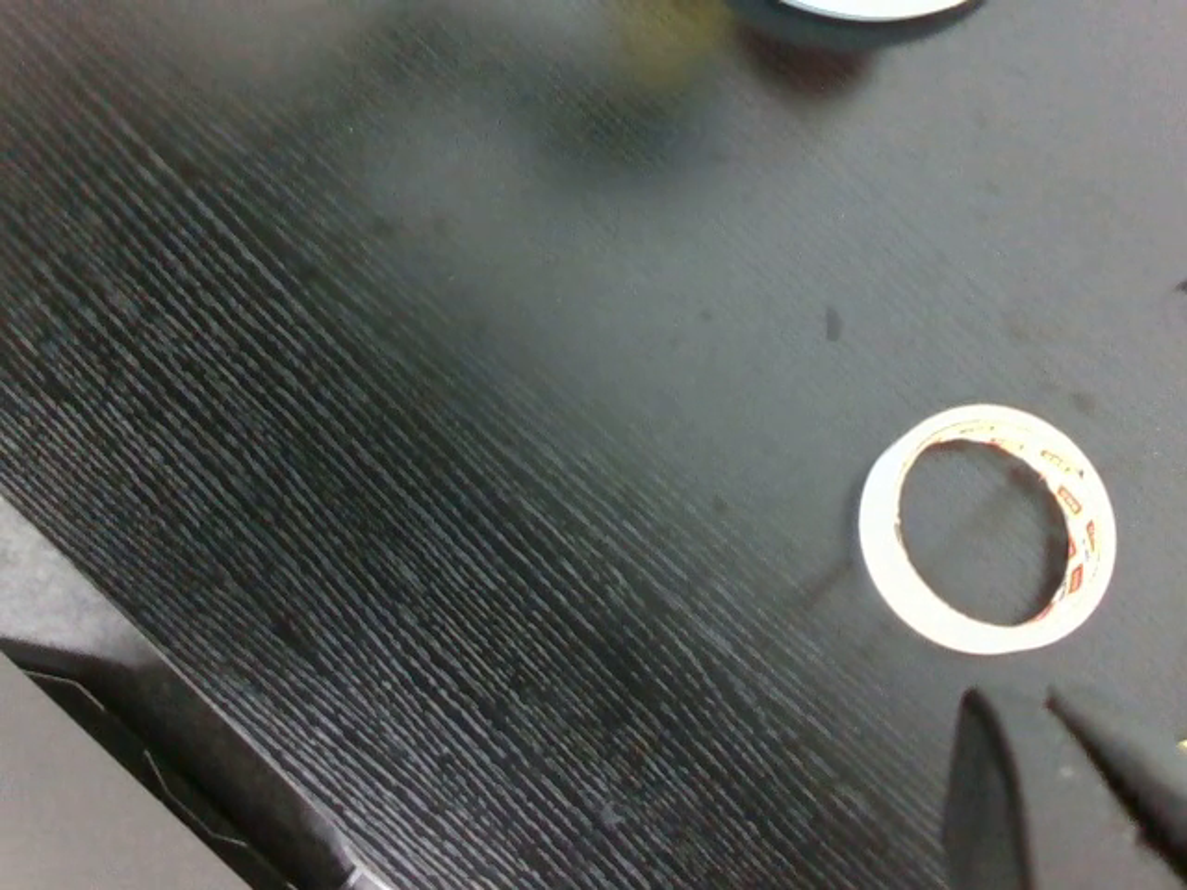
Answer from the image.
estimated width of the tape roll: 94 mm
